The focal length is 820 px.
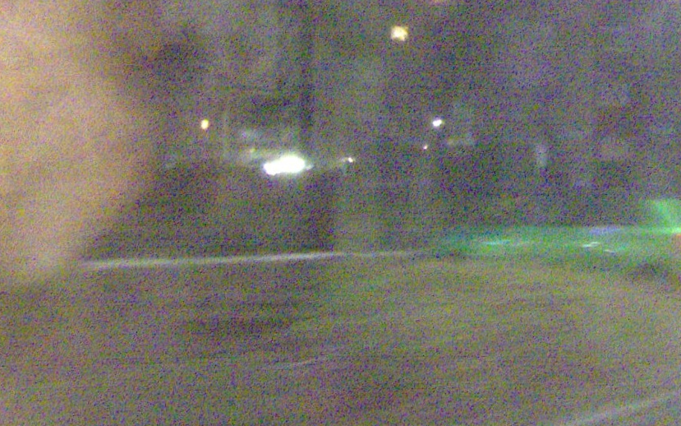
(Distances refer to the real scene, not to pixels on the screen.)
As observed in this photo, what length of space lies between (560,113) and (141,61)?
25.7m

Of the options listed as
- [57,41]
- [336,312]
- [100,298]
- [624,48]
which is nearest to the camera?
[336,312]

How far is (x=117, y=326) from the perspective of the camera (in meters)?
7.81

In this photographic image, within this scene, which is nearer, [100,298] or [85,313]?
[85,313]

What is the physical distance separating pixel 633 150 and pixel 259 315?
3643 centimetres

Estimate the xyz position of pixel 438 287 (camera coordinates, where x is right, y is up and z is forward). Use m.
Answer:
(0.83, -0.59, 6.78)

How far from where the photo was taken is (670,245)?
9312 mm

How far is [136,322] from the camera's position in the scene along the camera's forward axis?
800 centimetres

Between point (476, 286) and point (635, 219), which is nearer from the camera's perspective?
point (476, 286)

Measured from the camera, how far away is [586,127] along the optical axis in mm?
42319

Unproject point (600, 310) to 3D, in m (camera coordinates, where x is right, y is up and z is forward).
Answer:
(2.10, -0.76, 6.47)

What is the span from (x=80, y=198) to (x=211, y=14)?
6887mm

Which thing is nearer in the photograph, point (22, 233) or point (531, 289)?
point (531, 289)

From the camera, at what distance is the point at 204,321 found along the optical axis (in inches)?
320

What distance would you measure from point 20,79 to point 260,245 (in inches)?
220

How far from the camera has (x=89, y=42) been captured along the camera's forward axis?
49.6 ft

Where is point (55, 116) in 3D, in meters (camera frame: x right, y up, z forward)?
(-3.97, 1.31, 11.77)

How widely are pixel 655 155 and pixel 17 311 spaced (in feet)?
118

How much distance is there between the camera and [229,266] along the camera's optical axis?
12.6 m

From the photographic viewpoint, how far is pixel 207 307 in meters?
9.01

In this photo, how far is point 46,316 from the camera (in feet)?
26.9

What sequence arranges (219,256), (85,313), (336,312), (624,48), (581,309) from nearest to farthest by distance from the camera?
1. (581,309)
2. (336,312)
3. (85,313)
4. (219,256)
5. (624,48)

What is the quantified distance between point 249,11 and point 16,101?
26.4 feet
